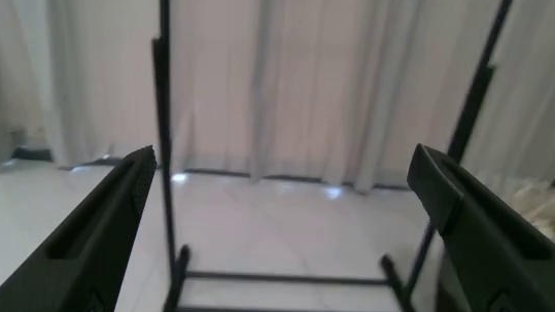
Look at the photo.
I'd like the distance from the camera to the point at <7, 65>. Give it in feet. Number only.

4.7

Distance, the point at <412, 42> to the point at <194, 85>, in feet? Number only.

3.2

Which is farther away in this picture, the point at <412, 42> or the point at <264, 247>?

point at <412, 42>

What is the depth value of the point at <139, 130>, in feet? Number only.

5.3

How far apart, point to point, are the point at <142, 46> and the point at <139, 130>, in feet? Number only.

1.3

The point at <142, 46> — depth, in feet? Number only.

4.7

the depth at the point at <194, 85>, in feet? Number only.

5.1

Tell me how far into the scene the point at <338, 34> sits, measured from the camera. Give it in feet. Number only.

4.8

